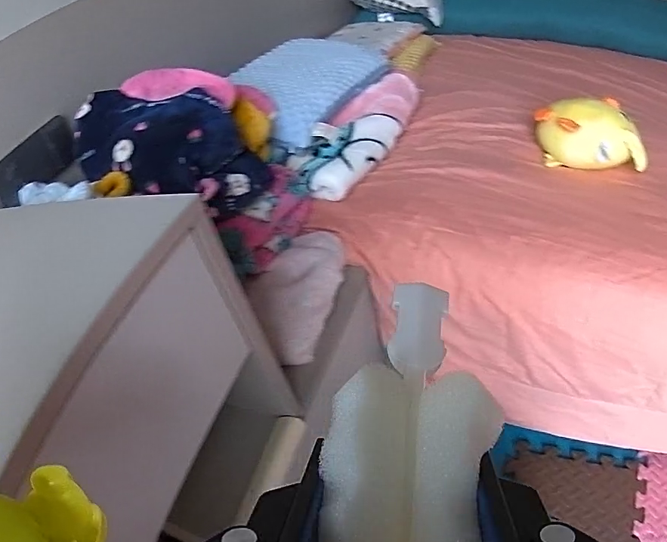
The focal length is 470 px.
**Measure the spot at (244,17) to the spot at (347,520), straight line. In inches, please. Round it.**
The distance is about 50 inches.

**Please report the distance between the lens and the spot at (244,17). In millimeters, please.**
I'd say 1101 millimeters.

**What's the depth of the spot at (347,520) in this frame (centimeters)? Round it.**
Around 9 centimeters.

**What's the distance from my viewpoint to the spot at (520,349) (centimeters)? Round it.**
Depth: 70 centimeters.

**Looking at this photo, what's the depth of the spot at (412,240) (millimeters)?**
Around 715 millimeters.

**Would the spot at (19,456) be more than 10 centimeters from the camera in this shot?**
yes

